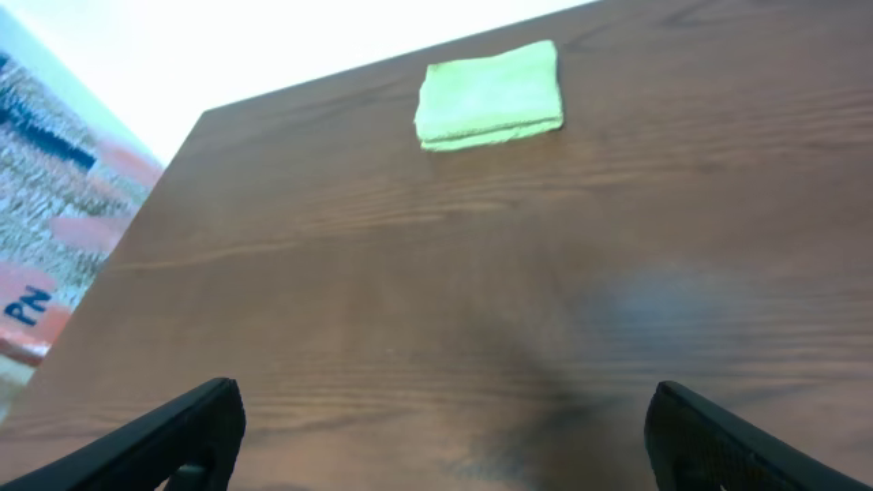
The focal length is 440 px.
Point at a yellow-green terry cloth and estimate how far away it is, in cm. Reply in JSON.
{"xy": [489, 97], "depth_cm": 47.8}
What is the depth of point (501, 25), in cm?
64.4
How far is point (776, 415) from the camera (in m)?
0.247
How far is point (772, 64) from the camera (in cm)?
41.4
